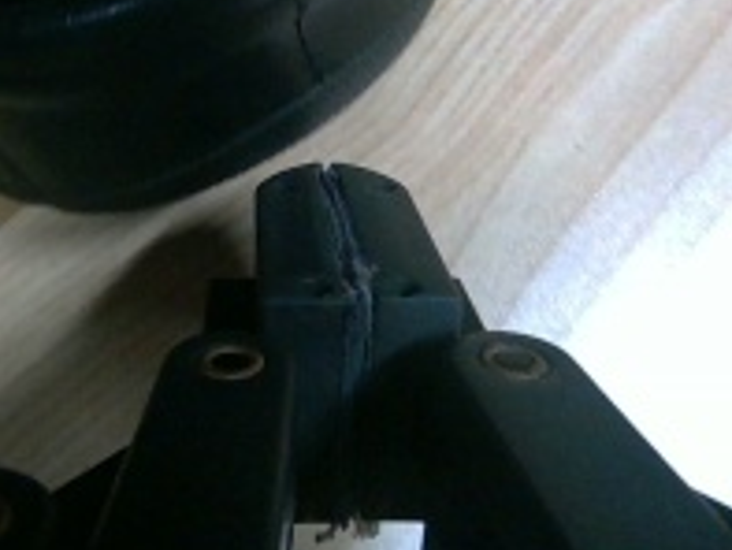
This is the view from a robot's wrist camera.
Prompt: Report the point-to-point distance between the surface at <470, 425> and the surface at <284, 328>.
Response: 19 millimeters

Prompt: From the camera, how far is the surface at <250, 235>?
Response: Somewhere near 123 millimeters.

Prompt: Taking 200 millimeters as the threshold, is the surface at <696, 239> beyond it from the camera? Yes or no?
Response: no

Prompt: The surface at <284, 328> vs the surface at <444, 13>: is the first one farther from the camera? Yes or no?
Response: no

